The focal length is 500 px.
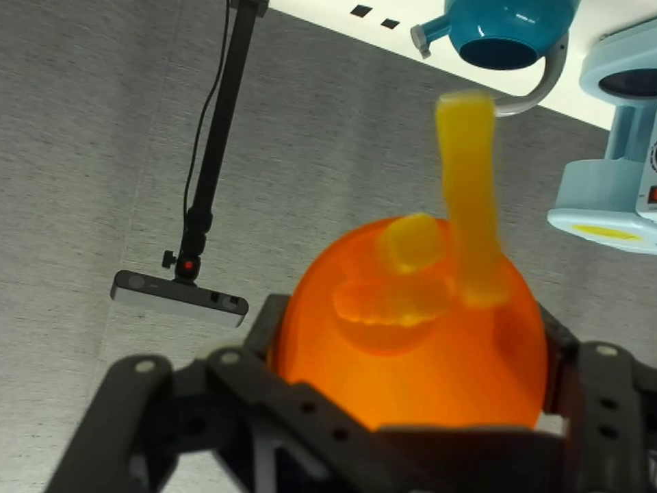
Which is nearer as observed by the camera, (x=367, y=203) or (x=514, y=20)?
(x=514, y=20)

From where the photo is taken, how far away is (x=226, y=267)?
974 millimetres

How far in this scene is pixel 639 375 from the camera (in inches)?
4.56

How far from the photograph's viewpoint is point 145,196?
0.958 metres

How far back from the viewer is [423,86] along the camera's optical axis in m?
1.050

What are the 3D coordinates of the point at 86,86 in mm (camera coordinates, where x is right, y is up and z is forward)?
(-452, 299, 912)

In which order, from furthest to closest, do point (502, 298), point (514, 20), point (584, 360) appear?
point (514, 20) → point (502, 298) → point (584, 360)

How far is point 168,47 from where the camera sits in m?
0.945

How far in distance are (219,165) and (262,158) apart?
1.152 ft

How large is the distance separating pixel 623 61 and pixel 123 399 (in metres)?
0.555

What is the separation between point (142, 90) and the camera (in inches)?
37.03

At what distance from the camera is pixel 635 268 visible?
4.038ft

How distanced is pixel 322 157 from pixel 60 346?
2.070ft

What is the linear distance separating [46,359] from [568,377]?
1022 mm

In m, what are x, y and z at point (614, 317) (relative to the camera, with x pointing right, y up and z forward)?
(0.670, -0.167, 1.232)

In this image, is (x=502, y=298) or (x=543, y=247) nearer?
(x=502, y=298)

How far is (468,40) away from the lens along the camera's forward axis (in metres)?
0.462

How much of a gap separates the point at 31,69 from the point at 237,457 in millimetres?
1000

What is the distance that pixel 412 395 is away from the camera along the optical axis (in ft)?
0.488

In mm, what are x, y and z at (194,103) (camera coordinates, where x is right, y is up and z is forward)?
(-263, 280, 970)

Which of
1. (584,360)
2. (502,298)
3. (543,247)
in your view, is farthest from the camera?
(543,247)

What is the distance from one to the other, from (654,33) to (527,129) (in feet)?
2.161

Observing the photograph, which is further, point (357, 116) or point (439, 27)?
point (357, 116)
